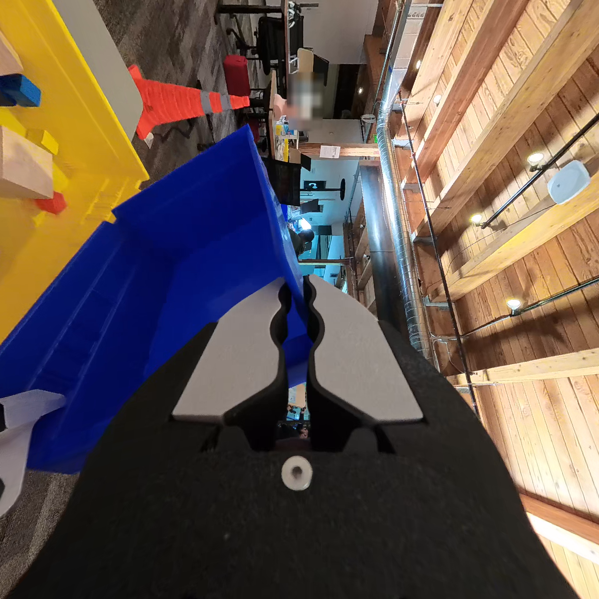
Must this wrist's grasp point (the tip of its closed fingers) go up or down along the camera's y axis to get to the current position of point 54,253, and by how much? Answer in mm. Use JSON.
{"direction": "up", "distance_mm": 46}

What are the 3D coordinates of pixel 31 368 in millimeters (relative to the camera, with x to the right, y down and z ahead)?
(-188, 48, 177)

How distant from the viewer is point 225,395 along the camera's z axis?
68 mm

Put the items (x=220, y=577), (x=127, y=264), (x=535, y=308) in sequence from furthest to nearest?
1. (x=535, y=308)
2. (x=127, y=264)
3. (x=220, y=577)

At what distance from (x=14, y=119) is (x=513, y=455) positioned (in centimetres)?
422.4

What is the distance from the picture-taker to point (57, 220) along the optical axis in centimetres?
32.8

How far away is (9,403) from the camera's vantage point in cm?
13.9

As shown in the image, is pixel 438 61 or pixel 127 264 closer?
pixel 127 264

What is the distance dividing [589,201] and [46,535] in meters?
3.86

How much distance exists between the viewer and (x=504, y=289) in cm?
296.3

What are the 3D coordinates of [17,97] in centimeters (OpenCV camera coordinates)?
(-29.6, -21.2, 26.4)

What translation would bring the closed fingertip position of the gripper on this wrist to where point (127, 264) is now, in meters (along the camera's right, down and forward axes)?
(-0.204, -0.032, 0.155)

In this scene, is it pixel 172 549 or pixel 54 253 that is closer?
pixel 172 549

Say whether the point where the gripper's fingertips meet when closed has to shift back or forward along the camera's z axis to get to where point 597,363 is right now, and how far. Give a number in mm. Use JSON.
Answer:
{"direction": "forward", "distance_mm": 1576}

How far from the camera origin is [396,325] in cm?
415.8

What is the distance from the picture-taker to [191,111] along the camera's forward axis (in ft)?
5.04

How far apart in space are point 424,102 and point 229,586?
6.41 m

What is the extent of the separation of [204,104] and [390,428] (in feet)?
6.52

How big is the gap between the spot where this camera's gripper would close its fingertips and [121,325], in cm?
21.4

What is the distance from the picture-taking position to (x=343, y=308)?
10.2 cm

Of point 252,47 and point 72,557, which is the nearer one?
point 72,557

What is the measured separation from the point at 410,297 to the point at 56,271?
3985 millimetres

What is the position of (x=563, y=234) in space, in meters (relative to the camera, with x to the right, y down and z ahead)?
(2.439, -0.598, 2.323)

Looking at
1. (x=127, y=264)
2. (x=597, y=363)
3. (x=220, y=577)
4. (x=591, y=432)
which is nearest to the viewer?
(x=220, y=577)

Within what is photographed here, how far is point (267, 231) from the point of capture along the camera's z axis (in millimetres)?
321

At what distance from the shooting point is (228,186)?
0.33 m

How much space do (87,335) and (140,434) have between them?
222mm
